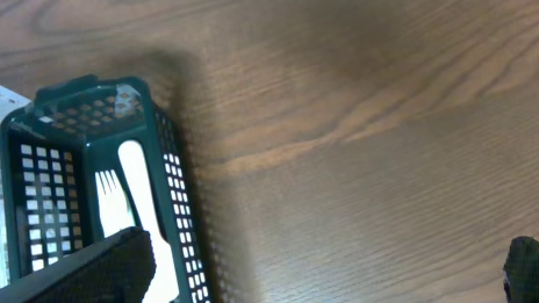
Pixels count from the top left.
**Question:** In a straight line, how far is the green basket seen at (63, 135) from the fingertips? Answer in inches.
**Answer:** about 14.2 inches

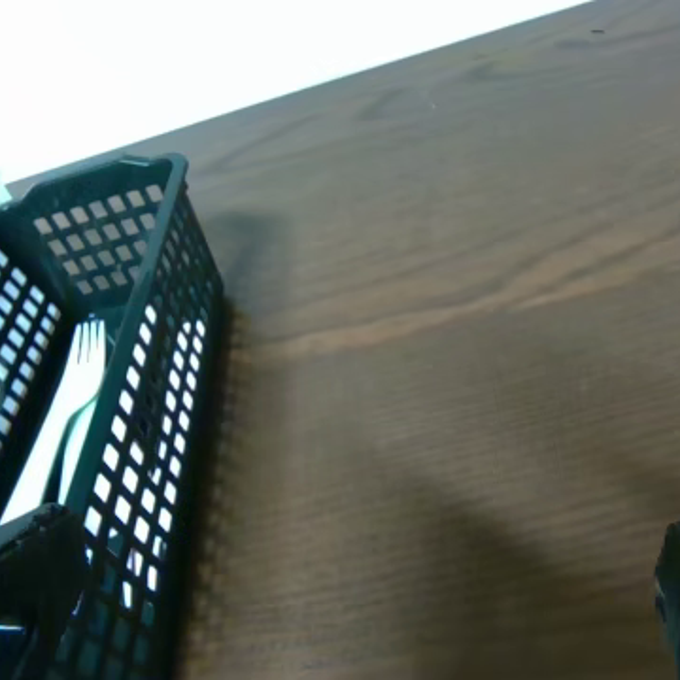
**Question:** In a straight line, how far is the fork from the fingertips? Answer in inches.
**Answer:** about 11.8 inches

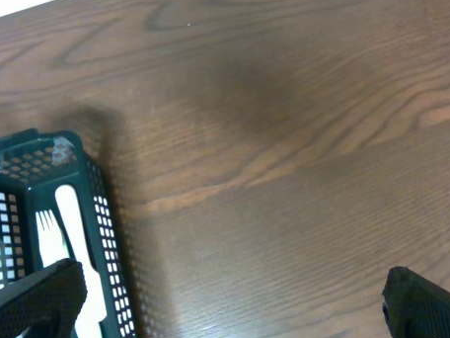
**Question:** In a straight line, how far is the fork seen at (53, 249) from the fingertips? Answer in inches.
**Answer:** about 13.4 inches

